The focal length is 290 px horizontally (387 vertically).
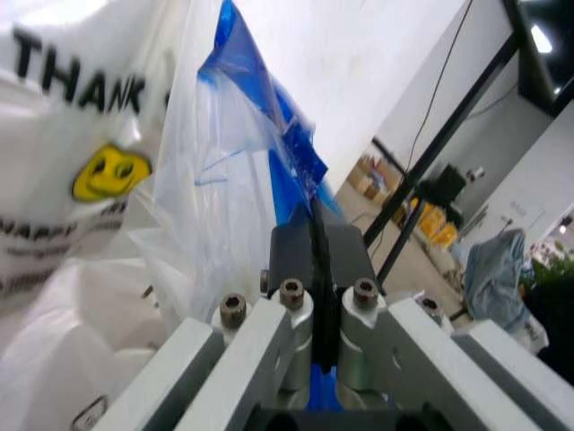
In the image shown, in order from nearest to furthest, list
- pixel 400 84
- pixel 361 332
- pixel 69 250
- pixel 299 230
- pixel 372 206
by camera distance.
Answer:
pixel 361 332, pixel 299 230, pixel 69 250, pixel 400 84, pixel 372 206

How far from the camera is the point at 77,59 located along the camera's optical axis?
0.264m

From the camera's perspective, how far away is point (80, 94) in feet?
0.908

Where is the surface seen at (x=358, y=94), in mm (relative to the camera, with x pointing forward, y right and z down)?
(572, 142, -180)

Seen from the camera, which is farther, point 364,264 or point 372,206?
point 372,206

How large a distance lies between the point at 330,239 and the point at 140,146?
329mm

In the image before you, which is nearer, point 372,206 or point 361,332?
point 361,332

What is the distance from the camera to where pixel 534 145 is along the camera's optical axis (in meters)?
4.116

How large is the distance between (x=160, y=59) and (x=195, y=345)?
1.042 ft

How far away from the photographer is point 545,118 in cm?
413.3

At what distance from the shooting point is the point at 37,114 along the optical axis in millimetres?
265

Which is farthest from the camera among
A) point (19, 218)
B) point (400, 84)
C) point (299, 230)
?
point (400, 84)

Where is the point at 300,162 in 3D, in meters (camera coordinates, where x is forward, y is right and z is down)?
(0.144, 0.007, -0.020)

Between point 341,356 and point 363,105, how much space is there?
56.3 centimetres

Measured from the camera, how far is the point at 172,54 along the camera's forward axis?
1.059 ft

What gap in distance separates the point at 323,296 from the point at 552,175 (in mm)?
5256

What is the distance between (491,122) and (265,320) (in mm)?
5555

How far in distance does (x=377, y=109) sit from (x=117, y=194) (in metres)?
0.512

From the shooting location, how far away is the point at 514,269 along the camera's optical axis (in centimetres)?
166.6

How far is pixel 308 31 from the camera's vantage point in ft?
1.418

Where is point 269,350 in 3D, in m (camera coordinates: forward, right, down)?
(0.070, -0.004, 0.024)

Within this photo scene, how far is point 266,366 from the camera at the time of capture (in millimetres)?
70

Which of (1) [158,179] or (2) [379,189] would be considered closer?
(1) [158,179]
